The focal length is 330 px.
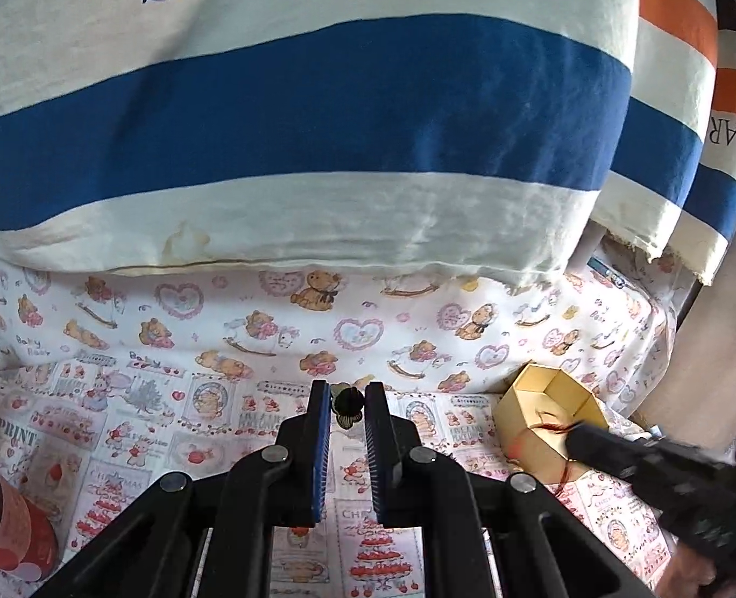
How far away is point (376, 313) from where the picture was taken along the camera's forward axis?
237 mm

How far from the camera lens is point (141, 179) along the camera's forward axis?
0.12 metres

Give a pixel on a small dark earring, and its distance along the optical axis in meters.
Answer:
(348, 407), 0.123 meters

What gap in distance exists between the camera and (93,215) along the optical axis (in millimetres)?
120

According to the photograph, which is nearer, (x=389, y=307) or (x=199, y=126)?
(x=199, y=126)

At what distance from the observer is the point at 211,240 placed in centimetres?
13.1

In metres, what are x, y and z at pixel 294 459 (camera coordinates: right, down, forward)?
(-0.019, 0.043, 0.079)

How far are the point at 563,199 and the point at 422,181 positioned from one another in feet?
0.20

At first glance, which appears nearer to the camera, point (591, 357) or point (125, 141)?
point (125, 141)

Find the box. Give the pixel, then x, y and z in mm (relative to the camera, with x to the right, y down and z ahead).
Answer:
(550, 409), at (205, 120, 313)

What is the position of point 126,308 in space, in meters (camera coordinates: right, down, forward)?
(-0.178, 0.007, 0.196)

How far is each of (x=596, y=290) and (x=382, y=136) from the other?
276 mm

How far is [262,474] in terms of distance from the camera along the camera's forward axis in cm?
6.9

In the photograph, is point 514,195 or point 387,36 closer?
point 387,36

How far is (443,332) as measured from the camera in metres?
0.26

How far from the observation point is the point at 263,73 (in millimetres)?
106

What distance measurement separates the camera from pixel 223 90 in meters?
0.11

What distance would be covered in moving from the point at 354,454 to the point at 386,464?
16.2 cm

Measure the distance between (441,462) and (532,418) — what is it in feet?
0.91
